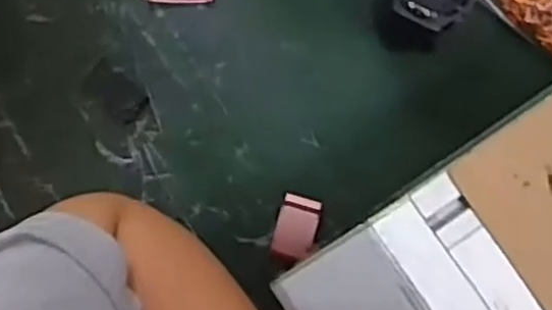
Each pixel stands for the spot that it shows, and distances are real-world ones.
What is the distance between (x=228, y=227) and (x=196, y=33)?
123 millimetres

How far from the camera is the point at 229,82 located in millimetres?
450

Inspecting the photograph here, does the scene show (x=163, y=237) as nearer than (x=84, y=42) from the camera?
Yes

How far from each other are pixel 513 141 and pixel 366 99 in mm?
155

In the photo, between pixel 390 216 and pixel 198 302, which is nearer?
pixel 390 216

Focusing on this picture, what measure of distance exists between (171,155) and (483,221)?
0.213 meters

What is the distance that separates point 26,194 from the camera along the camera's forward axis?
0.447 m

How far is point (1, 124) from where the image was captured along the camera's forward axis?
0.453 meters

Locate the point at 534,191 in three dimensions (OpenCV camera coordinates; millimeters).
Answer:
(105, 15, 299)

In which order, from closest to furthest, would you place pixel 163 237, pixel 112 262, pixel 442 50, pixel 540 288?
pixel 540 288 → pixel 112 262 → pixel 163 237 → pixel 442 50

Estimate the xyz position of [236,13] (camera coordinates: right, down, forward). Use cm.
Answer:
(-2.5, -8.9, 45.7)

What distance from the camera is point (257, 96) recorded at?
0.450m

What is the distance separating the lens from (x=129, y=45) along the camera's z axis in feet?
1.490

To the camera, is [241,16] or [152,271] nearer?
[152,271]

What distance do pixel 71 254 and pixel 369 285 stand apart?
0.429ft

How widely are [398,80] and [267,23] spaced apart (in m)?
0.089

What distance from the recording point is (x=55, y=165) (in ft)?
1.477

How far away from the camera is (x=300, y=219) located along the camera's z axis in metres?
0.437

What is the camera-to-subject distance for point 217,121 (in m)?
0.449

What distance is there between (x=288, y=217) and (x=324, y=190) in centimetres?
2.9

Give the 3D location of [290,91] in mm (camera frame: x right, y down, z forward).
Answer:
(9, -39, 451)

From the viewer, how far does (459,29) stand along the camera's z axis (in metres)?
0.451

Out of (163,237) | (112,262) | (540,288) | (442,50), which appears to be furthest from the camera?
(442,50)
